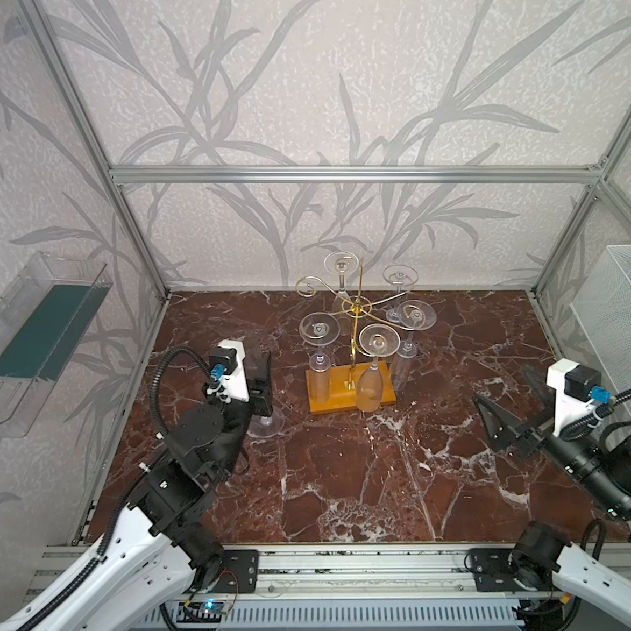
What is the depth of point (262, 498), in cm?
83.7
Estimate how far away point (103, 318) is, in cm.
98.6
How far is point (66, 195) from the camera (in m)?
0.851
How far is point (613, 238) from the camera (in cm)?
96.9
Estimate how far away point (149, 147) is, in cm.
93.5
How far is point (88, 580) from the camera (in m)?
0.442
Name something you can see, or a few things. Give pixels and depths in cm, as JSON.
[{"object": "front amber wine glass", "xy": [378, 340], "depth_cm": 68.9}, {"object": "gold wire glass rack", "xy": [356, 307], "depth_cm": 76.0}, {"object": "back centre clear wine glass", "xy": [342, 263], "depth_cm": 81.2}, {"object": "right front clear wine glass", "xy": [414, 316], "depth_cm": 72.0}, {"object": "aluminium frame crossbar", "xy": [118, 174], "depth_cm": 95.3}, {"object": "back right clear wine glass", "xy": [397, 276], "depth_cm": 80.1}]
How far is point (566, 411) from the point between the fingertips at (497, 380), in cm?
11.2
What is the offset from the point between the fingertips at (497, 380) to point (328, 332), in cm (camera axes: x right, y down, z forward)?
-24.8, -6.8, 12.0
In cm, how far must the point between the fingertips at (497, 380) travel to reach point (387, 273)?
31.9
